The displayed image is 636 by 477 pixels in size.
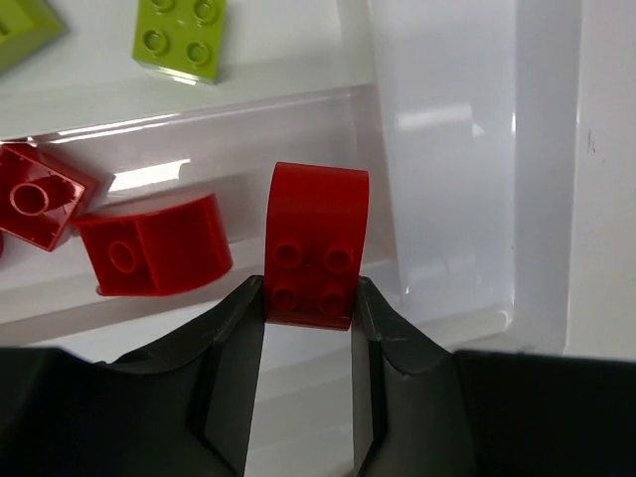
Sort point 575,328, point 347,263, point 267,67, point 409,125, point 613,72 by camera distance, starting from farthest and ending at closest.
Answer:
point 575,328 > point 613,72 > point 409,125 > point 267,67 > point 347,263

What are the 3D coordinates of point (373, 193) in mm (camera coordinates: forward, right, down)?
(207, 29, -26)

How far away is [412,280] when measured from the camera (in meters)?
0.227

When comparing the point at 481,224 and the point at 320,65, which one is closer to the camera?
the point at 320,65

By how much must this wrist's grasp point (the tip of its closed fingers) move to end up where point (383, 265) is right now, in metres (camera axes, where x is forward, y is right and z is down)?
(0.070, 0.043, -0.003)

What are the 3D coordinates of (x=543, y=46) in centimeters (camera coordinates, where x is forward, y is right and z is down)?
(19.2, 11.2, -9.8)

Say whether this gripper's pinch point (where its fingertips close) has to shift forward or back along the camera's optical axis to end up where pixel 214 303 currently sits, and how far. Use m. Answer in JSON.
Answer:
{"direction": "forward", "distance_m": 0.053}

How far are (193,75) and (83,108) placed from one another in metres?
0.052

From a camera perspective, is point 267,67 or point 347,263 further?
point 267,67

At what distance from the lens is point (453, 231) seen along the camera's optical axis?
225 millimetres

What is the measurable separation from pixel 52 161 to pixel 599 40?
0.289m

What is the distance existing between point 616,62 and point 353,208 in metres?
0.213

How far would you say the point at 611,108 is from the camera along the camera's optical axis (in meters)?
0.232

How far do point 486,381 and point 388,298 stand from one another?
0.644 ft

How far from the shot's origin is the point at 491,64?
20.5 cm

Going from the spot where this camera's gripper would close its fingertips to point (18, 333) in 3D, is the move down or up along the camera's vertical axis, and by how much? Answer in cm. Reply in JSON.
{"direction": "down", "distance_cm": 2.7}

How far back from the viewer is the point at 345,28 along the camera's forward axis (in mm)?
181

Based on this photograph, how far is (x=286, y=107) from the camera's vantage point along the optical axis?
18.6cm

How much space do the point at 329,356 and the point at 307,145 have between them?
11.9 centimetres

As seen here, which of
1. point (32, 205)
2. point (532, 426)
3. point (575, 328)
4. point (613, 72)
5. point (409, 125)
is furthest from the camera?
point (575, 328)

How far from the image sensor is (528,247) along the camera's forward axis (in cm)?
22.9

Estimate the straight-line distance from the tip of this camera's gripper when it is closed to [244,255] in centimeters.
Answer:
6.0

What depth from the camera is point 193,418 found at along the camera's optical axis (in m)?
0.069

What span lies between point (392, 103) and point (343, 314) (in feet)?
0.384

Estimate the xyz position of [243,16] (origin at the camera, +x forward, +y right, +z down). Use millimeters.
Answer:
(172, -33, -100)

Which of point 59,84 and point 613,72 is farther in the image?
point 613,72

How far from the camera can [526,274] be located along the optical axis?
0.235m
